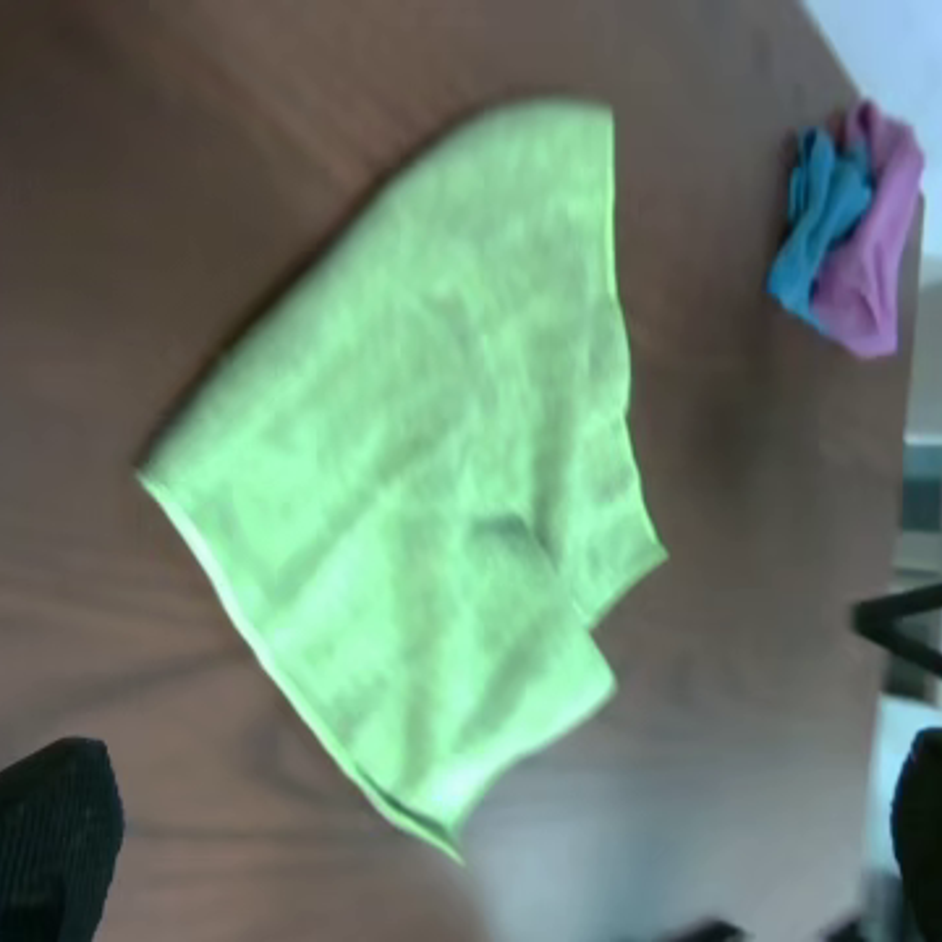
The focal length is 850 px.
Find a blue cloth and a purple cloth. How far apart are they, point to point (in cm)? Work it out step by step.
Blue cloth: pixel (830, 192), depth ≈ 68.0 cm
Purple cloth: pixel (854, 302), depth ≈ 70.3 cm
Offset across the image ≈ 8.9 cm
Depth offset = 70.3 − 68.0 = 2.3 cm
Total distance = √(offset across the image² + depth offset²) = √(8.9² + 2.3²) = 9.2 cm
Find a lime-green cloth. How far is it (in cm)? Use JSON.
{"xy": [388, 474], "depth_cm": 36.7}
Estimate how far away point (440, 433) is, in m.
0.395
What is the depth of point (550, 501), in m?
0.459
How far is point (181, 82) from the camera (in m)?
0.292
